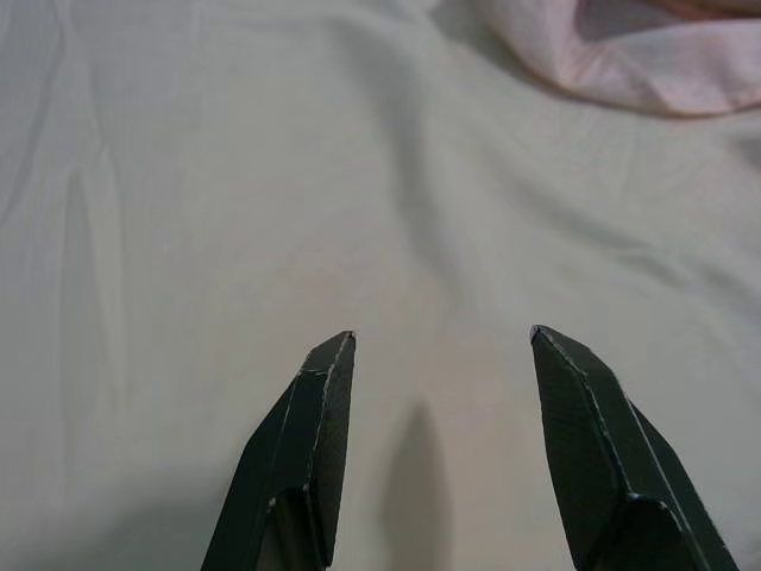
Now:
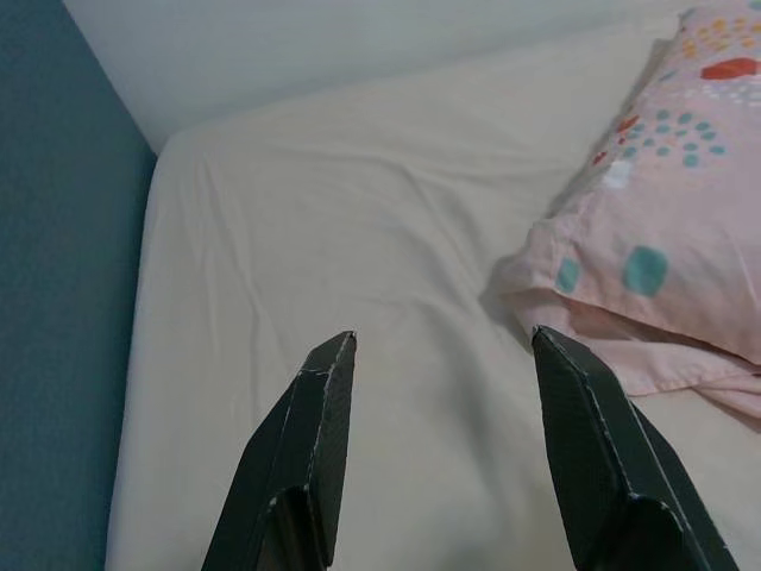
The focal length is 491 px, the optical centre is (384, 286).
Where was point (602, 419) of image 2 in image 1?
on the gripper
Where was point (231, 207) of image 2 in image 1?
out of view
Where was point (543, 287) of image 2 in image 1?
out of view
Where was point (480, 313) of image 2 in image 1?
[427, 26]
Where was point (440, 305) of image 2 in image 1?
[363, 22]
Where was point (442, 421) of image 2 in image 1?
[346, 163]
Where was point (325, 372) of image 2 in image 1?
on the gripper
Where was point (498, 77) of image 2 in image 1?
out of view
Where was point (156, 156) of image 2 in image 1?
out of view
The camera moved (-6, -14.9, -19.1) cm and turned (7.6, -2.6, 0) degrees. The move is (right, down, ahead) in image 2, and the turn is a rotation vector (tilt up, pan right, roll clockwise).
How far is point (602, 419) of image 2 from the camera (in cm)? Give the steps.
Match in image 1: it moves with the camera, so can't triangulate
Estimated depth ~ 7.8 cm
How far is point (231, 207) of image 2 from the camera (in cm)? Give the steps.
Match in image 1: out of view, so can't triangulate
Estimated depth ~ 70.3 cm
